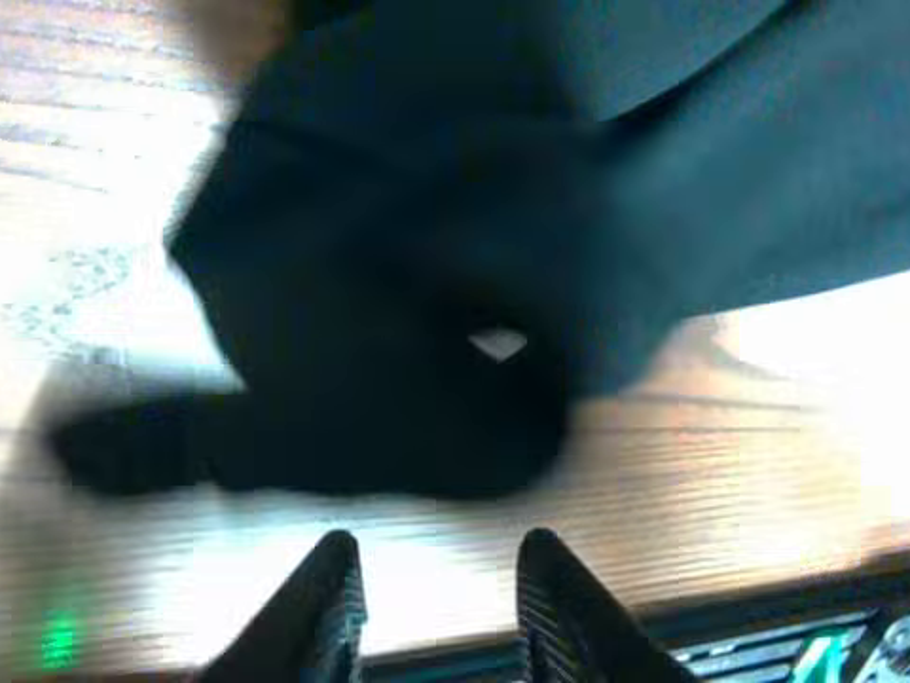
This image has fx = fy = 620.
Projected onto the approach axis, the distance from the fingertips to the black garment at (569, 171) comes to 11.3 cm.
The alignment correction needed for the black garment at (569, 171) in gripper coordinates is 3.9 cm right and 3.8 cm up.
